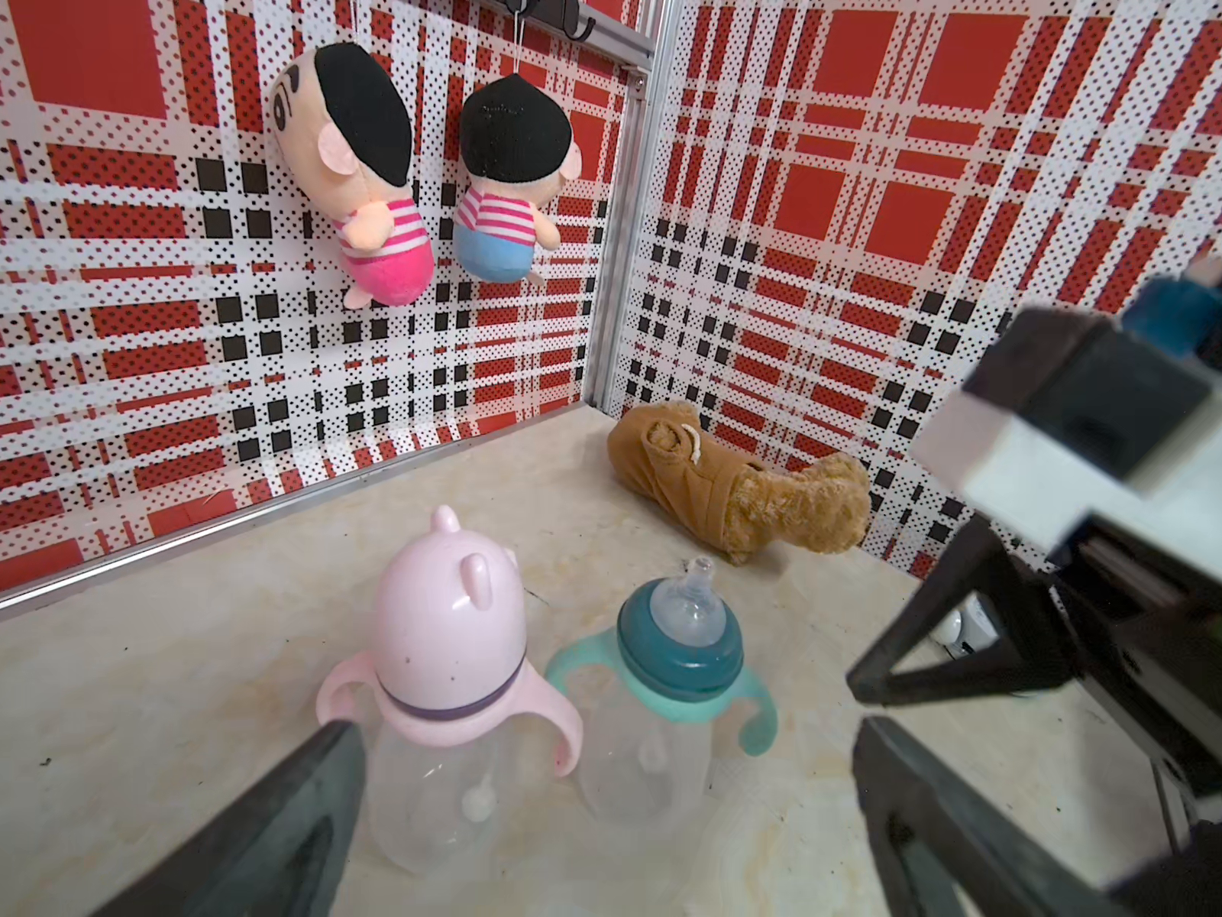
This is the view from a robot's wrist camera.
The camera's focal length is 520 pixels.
Teleop here, how wide is the doll near (x=340, y=116) so I can set the jaws? Use millimeters.
Answer: Approx. 82 mm.
Distance of the doll near (x=340, y=116) from the lens? Use millimeters.
Answer: Approx. 355 mm.
Quick one: depth of the bottle near (x=447, y=670)? Use millimeters.
Answer: Approx. 207 mm.
